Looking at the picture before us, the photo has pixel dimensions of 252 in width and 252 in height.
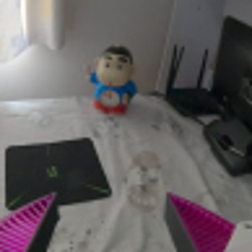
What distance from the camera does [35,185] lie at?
500 millimetres

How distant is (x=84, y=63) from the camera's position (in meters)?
0.967

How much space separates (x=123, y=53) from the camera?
65.5 centimetres

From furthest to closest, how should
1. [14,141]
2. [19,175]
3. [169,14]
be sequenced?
[169,14] > [14,141] > [19,175]

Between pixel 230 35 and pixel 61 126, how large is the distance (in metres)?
0.613

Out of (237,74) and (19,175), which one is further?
(237,74)

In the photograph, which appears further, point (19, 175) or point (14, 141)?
point (14, 141)

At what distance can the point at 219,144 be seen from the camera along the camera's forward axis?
65.9 centimetres

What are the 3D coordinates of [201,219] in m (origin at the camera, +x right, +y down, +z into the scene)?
(0.043, 0.054, 0.117)

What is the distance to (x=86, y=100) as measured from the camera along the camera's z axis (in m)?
0.811

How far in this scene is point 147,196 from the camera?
0.537 meters

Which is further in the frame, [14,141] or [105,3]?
[105,3]

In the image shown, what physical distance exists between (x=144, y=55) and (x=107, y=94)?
0.406 meters

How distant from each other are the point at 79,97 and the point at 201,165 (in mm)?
482

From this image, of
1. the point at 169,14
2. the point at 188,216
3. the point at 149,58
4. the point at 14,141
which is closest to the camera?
the point at 188,216

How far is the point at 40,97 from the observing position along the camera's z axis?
1.010 m

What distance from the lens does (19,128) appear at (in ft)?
2.094

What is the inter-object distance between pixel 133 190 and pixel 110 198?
6.3 centimetres

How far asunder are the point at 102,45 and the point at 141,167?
580mm

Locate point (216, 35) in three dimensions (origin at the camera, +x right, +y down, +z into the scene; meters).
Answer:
(0.466, -0.450, 1.019)

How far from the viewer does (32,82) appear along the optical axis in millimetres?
947

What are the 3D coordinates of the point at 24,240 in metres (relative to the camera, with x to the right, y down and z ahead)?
(-0.048, 0.056, 0.092)

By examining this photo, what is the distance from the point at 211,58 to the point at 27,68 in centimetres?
91.5
